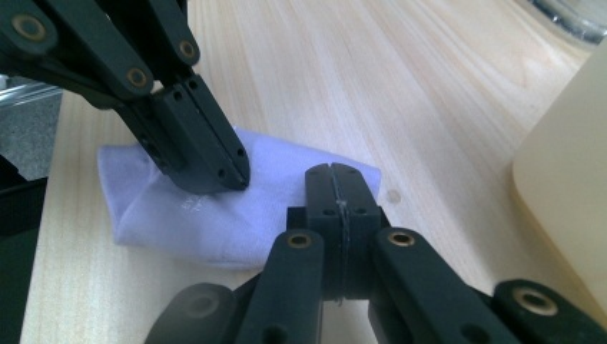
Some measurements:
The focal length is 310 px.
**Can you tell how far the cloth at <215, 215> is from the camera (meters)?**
0.110

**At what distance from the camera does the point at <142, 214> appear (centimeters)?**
11.6

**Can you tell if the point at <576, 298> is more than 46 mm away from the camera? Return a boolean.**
True

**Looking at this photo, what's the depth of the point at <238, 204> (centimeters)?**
10.1

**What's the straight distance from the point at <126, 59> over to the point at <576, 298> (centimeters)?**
15.9

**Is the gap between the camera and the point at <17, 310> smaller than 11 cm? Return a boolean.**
False

